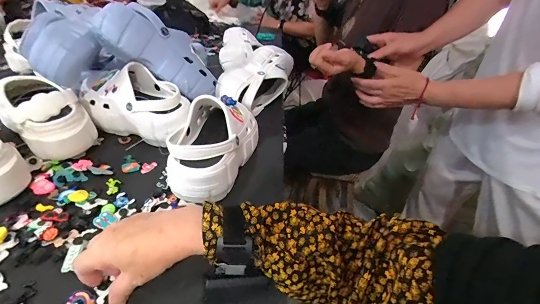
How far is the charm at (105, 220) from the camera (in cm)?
40.6
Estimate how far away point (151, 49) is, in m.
0.52
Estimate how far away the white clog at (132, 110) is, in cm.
55.6
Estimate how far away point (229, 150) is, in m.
0.44
